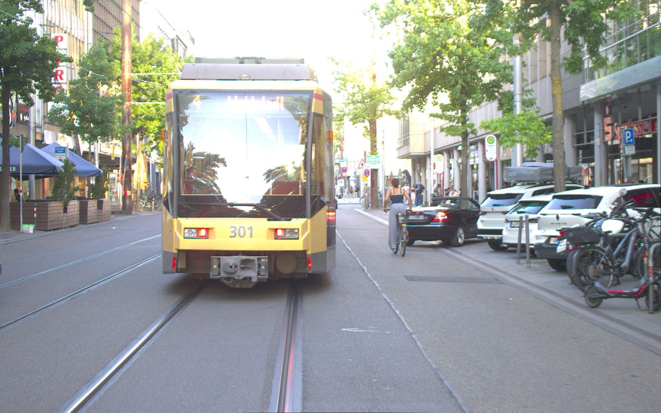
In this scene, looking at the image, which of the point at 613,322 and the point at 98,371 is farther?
the point at 613,322

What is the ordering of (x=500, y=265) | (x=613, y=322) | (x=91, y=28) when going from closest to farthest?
1. (x=613, y=322)
2. (x=500, y=265)
3. (x=91, y=28)

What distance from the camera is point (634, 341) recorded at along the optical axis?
12615 millimetres

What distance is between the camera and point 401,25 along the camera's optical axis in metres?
39.3

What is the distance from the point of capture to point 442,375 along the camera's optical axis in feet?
32.0

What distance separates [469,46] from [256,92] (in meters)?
22.0

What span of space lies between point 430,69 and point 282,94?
71.5 ft

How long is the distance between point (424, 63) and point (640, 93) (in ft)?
23.8

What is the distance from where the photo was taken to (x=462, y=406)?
8.46m

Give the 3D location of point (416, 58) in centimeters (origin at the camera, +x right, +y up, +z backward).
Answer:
(274, 448, -3690)

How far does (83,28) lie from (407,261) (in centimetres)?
5040

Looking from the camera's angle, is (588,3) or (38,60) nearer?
(588,3)

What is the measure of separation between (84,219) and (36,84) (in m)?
5.81

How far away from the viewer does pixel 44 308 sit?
15.2m

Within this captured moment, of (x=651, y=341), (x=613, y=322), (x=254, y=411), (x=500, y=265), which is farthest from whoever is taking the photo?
(x=500, y=265)

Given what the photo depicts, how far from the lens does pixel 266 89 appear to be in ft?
52.4

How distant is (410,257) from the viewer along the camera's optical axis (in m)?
26.8

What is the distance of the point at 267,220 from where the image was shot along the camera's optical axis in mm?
15512

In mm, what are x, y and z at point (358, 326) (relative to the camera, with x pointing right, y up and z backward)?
(330, -1354, -12973)

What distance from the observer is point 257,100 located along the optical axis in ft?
52.7

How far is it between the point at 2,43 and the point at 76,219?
791 centimetres

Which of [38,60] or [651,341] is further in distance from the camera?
[38,60]

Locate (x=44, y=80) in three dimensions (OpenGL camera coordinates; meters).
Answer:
(-10.06, 4.28, -41.76)
